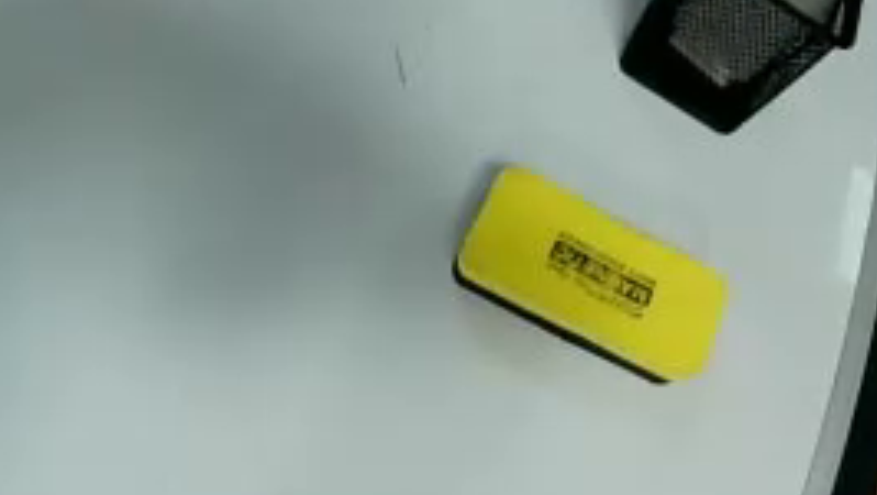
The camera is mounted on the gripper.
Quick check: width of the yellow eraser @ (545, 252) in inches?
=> 2.1
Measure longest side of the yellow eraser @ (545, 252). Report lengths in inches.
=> 4.3
